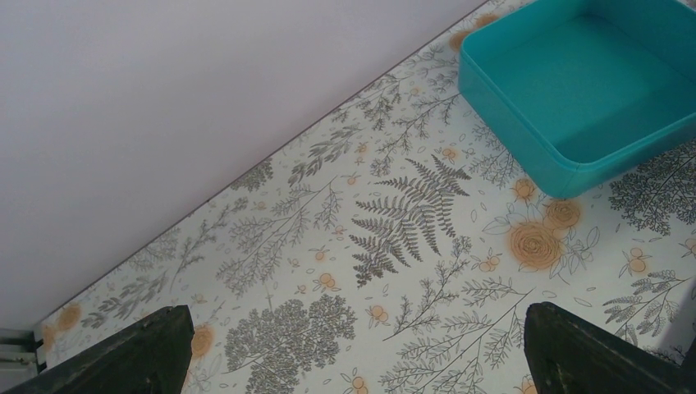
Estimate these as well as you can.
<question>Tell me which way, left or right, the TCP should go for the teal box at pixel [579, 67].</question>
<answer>It's right for the teal box at pixel [579, 67].</answer>
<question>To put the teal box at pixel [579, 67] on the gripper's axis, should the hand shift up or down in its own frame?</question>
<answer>It's up in the gripper's frame.</answer>
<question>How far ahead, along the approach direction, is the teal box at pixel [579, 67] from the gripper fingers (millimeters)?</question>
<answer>334 millimeters.</answer>
